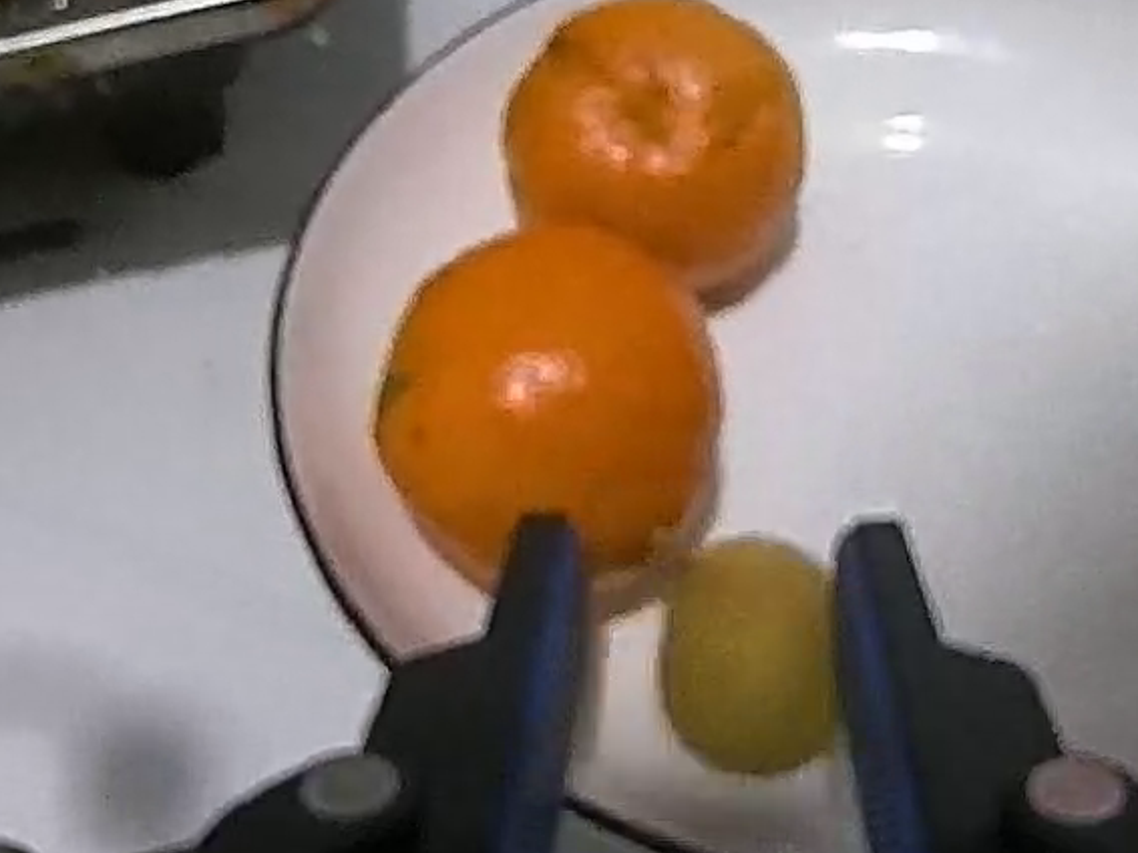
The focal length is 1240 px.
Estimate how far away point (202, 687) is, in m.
0.15
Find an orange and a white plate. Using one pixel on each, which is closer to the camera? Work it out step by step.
Orange: pixel (555, 373), depth ≈ 13.0 cm
White plate: pixel (1102, 200), depth ≈ 20.3 cm
Comparison: 13.0 < 20.3
Answer: orange
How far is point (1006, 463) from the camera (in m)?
0.17
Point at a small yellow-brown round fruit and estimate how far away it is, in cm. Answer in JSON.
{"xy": [744, 636], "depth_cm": 12.5}
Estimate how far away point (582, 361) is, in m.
0.13
